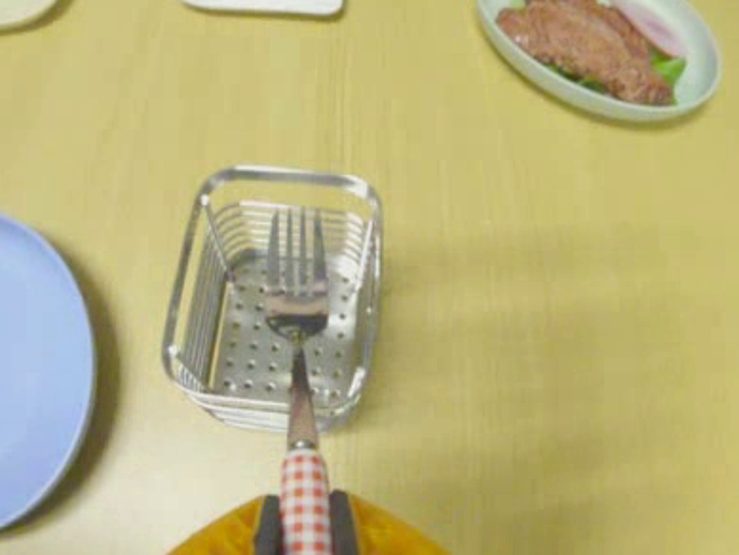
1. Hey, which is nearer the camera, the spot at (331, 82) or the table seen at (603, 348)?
table seen at (603, 348)
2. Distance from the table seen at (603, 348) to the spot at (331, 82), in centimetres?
25.9
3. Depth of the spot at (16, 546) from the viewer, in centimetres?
25.6
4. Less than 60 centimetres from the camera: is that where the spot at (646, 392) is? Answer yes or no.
Yes
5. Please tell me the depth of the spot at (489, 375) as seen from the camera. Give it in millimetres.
321
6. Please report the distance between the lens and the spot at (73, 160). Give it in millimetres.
362
